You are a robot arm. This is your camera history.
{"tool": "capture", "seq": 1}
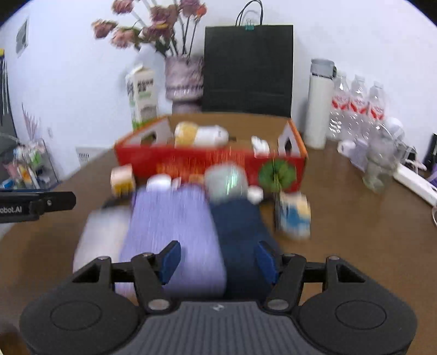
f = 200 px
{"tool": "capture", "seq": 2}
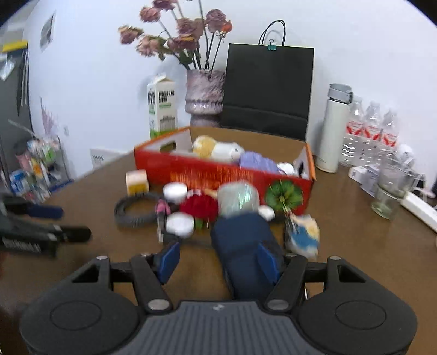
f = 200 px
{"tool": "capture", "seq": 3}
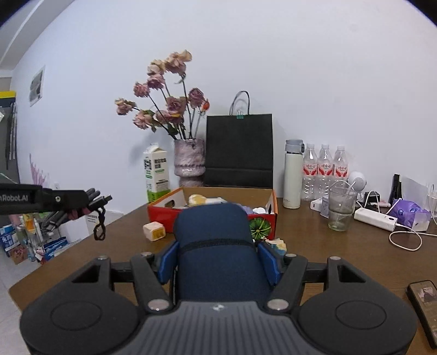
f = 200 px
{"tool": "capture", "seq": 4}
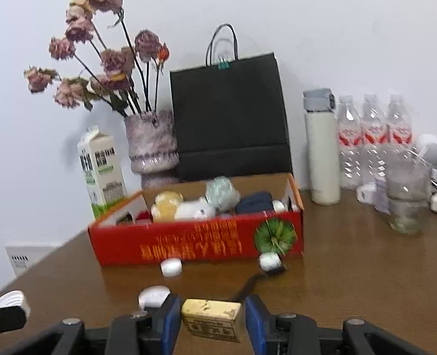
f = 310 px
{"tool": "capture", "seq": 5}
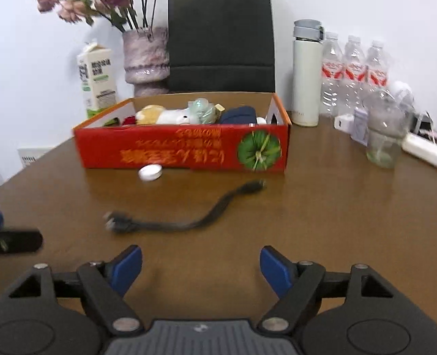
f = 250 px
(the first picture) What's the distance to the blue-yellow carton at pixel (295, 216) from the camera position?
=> The estimated depth of the blue-yellow carton at pixel (295, 216) from the camera is 249 millimetres.
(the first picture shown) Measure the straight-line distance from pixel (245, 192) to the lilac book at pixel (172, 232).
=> The direct distance between pixel (245, 192) and the lilac book at pixel (172, 232) works out to 115 millimetres.
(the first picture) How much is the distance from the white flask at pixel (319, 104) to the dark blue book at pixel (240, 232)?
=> The distance separating the white flask at pixel (319, 104) and the dark blue book at pixel (240, 232) is roughly 405 millimetres.
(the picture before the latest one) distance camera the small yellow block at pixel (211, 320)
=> The small yellow block at pixel (211, 320) has a depth from the camera of 121 millimetres.
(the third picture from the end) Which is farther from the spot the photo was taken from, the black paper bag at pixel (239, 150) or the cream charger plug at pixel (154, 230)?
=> Measured from the camera, the farther of the black paper bag at pixel (239, 150) and the cream charger plug at pixel (154, 230) is the black paper bag.
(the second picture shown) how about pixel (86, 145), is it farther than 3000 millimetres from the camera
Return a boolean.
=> False
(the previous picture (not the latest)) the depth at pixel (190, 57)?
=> The camera is separated from pixel (190, 57) by 784 millimetres.
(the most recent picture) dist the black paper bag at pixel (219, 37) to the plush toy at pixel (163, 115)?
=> The distance separating the black paper bag at pixel (219, 37) and the plush toy at pixel (163, 115) is roughly 244 millimetres.
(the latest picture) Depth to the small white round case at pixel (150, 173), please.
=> The small white round case at pixel (150, 173) appears at a camera distance of 344 millimetres.
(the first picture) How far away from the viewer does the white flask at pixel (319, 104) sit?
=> The white flask at pixel (319, 104) appears at a camera distance of 416 millimetres.
